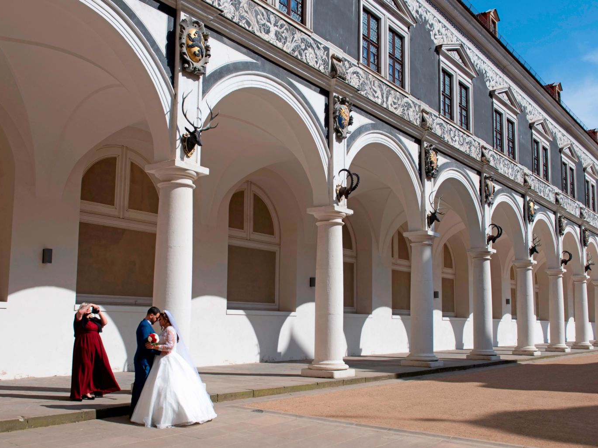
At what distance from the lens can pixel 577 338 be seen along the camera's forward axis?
28.7 meters

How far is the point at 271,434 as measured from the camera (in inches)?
286

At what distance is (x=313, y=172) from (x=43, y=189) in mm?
5207

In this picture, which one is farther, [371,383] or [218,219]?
[218,219]

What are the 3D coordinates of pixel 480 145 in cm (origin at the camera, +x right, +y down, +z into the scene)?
(577, -251, 2044)

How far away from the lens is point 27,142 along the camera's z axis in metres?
12.0

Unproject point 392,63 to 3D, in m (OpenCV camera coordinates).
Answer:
(2.40, -4.10, 16.41)

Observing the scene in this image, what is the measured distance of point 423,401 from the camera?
10243 mm

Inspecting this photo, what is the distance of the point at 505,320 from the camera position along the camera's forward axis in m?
30.0

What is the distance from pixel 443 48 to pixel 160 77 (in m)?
11.7

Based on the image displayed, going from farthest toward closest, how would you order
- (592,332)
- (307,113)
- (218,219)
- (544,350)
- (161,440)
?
(592,332), (544,350), (218,219), (307,113), (161,440)

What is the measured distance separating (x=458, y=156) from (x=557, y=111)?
477 inches

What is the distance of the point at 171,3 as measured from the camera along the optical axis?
963 centimetres

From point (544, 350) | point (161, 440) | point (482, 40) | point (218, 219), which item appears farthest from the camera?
point (544, 350)

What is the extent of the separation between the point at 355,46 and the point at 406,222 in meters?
10.1

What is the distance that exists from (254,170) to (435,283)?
11207 millimetres

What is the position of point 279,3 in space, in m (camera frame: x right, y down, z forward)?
(-0.37, -4.22, 12.30)

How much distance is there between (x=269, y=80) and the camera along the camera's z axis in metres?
11.6

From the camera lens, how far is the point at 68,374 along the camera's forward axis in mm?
12397

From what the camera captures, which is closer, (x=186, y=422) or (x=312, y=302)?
(x=186, y=422)

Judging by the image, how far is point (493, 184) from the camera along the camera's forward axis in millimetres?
20580

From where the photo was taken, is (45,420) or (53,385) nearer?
(45,420)

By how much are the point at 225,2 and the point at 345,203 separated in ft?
15.3
